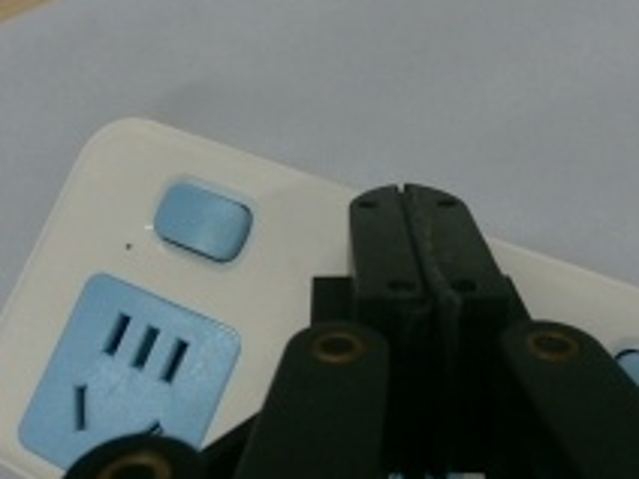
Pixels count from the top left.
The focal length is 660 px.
The white power strip at column 73, row 287 is how far from the camera?
A) 1.2 inches B) 5.0 inches C) 2.5 inches D) 10.0 inches

B

How far off is the blue switch at column 206, row 221 from whoever took this picture?
A) 4.8 inches B) 22.3 inches C) 10.3 inches D) 48.1 inches

A

What's the depth of the point at column 342, row 19 in this frame?
A) 15.3 inches B) 9.8 inches C) 6.3 inches

C

